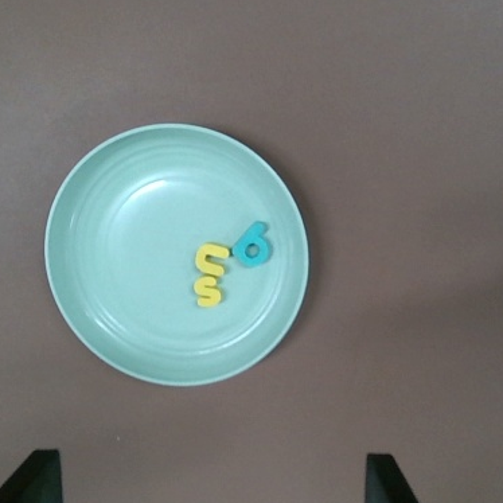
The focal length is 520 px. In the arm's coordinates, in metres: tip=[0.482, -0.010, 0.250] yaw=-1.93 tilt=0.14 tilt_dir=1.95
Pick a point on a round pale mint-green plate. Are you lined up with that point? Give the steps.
Round pale mint-green plate: pixel (160, 191)
Spot straight below the gripper: (266, 286)
Error right in the picture: about -0.081 m
Error up in the picture: about 0.073 m
Picture right, in the arm's axes = (cos(yaw), sin(yaw)) = (cos(-1.93), sin(-1.93)) = (-0.352, -0.936)
Picture up, in the arm's axes = (-sin(yaw), cos(yaw)) = (0.936, -0.352)
Move = error right * picture right + error up * picture up = -0.081 * (-0.352, -0.936) + 0.073 * (0.936, -0.352) = (0.097, 0.050) m
New position = tip + move = (0.482, -0.010) + (0.097, 0.050) = (0.579, 0.040) m
Distance to move = sqrt(0.097^2 + 0.050^2) = 0.109 m
Lined up (within 0.02 m)? 0.109 >= 0.02, so no
